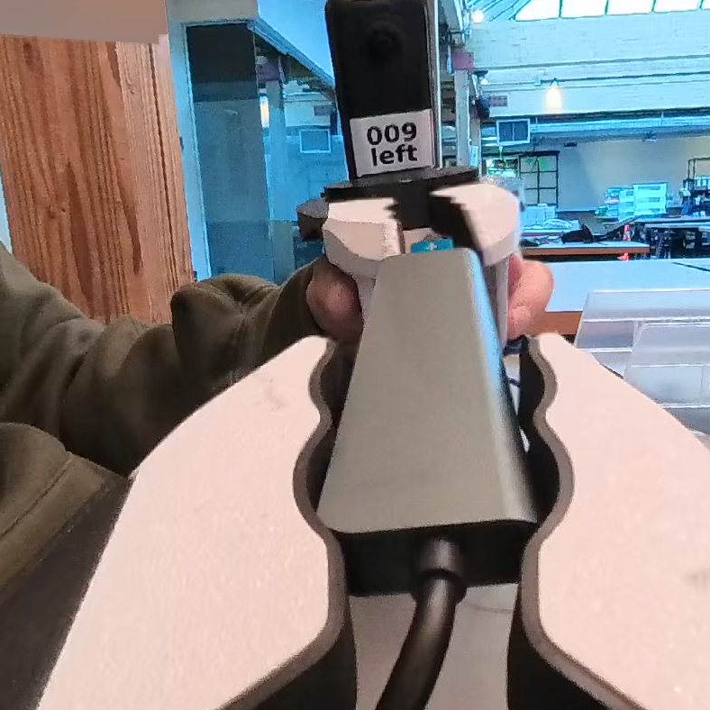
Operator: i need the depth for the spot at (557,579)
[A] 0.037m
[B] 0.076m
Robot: [B] 0.076m
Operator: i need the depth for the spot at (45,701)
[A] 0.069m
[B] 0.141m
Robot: [A] 0.069m
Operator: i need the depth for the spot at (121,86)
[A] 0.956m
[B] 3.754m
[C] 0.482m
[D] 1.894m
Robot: [A] 0.956m
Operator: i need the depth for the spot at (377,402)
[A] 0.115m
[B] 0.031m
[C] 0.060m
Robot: [A] 0.115m
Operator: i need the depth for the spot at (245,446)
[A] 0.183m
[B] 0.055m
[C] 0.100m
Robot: [C] 0.100m
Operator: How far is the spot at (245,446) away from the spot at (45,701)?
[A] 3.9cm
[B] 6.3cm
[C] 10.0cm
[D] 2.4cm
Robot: [A] 3.9cm
